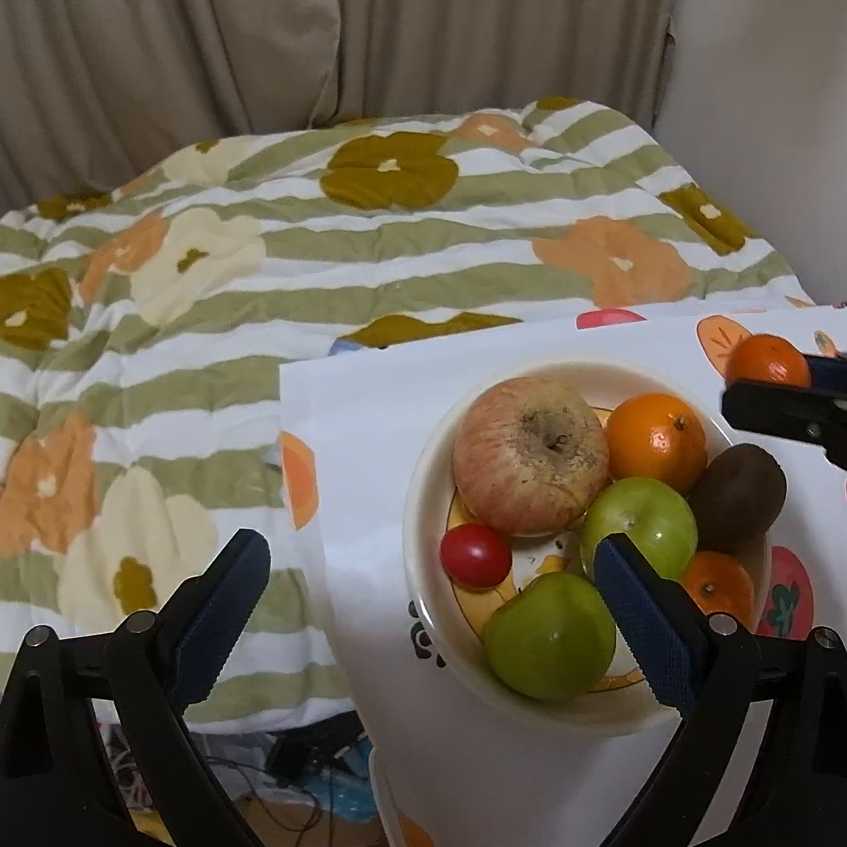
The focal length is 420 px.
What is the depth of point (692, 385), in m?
0.265
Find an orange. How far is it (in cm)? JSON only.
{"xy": [654, 433], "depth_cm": 18.3}
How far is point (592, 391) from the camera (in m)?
0.236
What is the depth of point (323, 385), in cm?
26.7
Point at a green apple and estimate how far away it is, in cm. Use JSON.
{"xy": [547, 643], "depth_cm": 13.6}
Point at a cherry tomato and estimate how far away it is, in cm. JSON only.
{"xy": [476, 556], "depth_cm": 17.4}
